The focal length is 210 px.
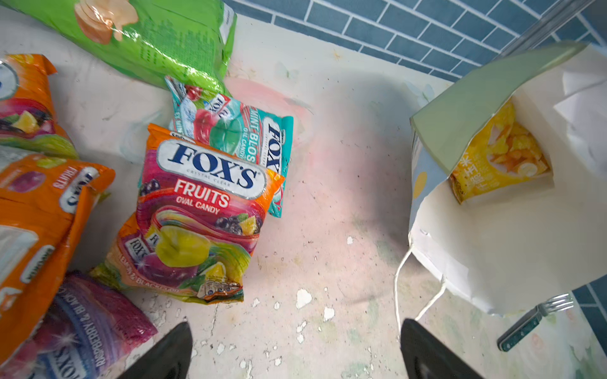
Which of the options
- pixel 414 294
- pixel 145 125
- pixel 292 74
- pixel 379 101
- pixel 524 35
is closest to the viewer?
pixel 145 125

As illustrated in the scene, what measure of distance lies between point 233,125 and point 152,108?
0.11 meters

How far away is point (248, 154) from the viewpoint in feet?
0.78

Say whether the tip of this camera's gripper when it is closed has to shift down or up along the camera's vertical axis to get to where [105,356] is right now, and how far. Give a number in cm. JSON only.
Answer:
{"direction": "down", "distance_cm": 4.8}

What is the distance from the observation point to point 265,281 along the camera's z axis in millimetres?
235

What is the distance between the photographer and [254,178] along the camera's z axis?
0.20 m

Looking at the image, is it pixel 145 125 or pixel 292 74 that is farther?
pixel 292 74

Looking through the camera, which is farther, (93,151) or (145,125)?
(145,125)

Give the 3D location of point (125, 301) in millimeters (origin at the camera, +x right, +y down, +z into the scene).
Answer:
(-139, 71, 173)

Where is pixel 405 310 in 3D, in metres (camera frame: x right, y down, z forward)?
(0.150, 0.132, 0.289)

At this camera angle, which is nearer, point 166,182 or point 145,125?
point 166,182

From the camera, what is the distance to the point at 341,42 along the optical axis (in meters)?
0.47

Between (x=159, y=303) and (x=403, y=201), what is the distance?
1.193ft

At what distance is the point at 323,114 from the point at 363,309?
0.29 meters

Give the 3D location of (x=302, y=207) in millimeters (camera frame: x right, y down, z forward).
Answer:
(10, 1, 286)

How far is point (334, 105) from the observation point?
1.267 ft

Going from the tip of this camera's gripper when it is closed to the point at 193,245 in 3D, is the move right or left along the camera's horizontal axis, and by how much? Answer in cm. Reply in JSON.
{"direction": "left", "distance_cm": 8.4}

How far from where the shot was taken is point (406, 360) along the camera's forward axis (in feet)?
0.29

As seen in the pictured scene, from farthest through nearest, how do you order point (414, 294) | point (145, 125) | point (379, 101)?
point (379, 101) → point (414, 294) → point (145, 125)

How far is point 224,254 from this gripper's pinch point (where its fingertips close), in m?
0.12

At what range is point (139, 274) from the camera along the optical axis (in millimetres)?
170

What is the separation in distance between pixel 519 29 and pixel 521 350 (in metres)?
0.69

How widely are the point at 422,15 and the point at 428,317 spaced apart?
1.824ft

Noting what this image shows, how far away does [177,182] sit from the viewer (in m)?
0.18

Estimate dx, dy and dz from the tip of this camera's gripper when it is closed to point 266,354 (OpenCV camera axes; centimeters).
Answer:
(-2.8, 8.6, 11.7)

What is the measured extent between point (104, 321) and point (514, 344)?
53.5 cm

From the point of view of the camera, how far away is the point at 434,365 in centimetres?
6.9
